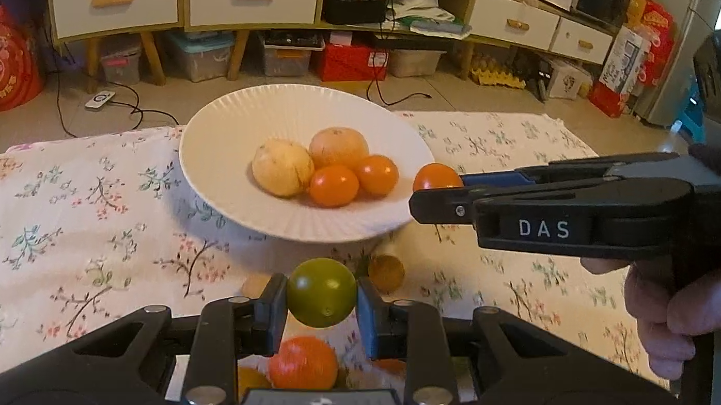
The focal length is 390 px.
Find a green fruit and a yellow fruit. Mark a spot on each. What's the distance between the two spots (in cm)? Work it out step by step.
Green fruit: at (322, 291), depth ≈ 14.1 cm
Yellow fruit: at (345, 147), depth ≈ 31.4 cm
Gap in the image plane ≈ 7.8 cm
Depth gap = 31.4 - 14.1 = 17.3 cm
Total distance = √(gap in the image plane² + depth gap²) = √(7.8² + 17.3²) = 19.0 cm
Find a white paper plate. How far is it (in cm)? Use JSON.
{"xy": [221, 140], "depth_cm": 32.5}
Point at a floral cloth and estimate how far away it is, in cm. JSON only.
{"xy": [78, 233], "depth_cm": 25.1}
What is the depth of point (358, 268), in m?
0.278
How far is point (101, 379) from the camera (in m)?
0.058
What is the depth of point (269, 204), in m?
0.292
